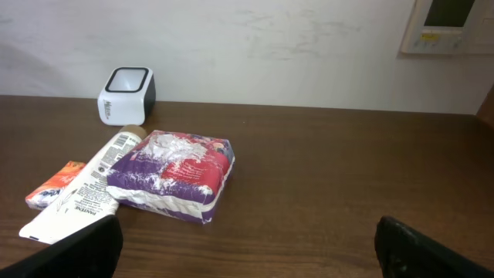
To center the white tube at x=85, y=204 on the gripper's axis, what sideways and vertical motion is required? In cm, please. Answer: left 17.8 centimeters, down 11.0 centimeters
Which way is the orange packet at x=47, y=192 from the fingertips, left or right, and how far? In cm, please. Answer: left 24.3 centimeters
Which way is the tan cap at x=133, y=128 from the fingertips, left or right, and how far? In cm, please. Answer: left 18.4 centimeters
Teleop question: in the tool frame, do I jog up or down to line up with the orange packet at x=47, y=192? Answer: down
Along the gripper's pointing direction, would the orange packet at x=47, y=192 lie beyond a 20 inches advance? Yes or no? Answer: no
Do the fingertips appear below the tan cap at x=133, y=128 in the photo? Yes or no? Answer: yes
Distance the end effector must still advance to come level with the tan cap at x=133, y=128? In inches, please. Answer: 11.9 inches
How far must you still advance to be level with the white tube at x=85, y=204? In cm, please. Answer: 14.7 centimeters
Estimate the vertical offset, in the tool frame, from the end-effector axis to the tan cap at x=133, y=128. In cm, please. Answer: down 8.3 centimeters
